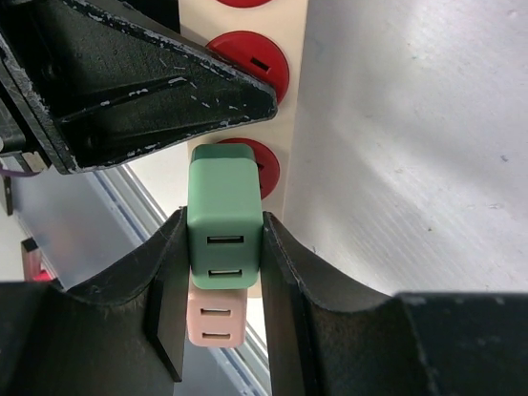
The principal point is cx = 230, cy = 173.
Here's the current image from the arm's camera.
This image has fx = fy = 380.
Q: Hey, could you tell me where the green plug sits relative to the gripper camera? Give me x, y, z in inches, with the axes defined as x right, y down, z forward.
A: (-0.1, 0.5, 5.0)
